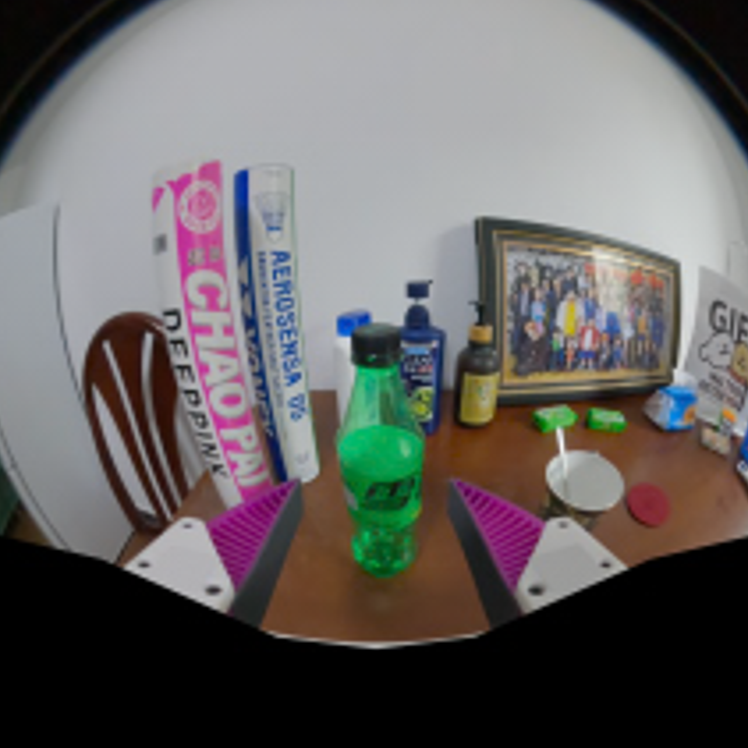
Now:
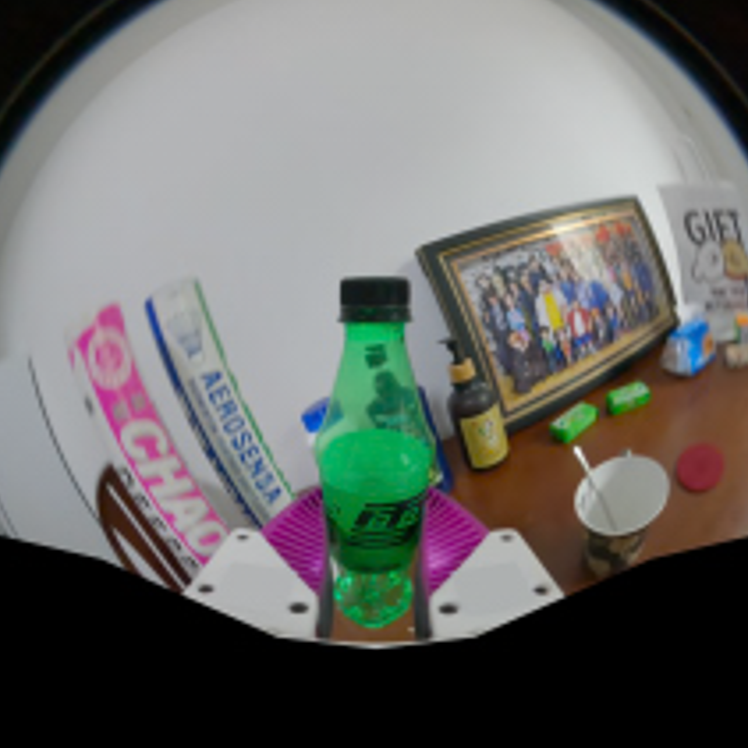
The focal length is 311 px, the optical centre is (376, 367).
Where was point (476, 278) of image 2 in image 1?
[517, 263]
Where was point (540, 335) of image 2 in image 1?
[552, 334]
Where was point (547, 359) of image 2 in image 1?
[551, 357]
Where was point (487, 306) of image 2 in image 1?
[518, 290]
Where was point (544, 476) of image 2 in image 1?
[515, 451]
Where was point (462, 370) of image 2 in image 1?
[481, 332]
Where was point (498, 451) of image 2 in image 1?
[485, 414]
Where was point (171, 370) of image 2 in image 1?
[244, 238]
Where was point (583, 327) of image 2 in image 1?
[589, 344]
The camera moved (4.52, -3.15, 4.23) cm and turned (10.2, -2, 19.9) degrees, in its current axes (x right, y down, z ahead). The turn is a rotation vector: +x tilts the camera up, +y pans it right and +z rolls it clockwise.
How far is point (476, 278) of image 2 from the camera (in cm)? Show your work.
Same point in image 1: (517, 263)
Lens distortion: too large to triangulate
Depth ≈ 49.6 cm
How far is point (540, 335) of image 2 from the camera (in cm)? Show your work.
Same point in image 1: (552, 334)
Lens distortion: too large to triangulate
Depth ≈ 49.1 cm
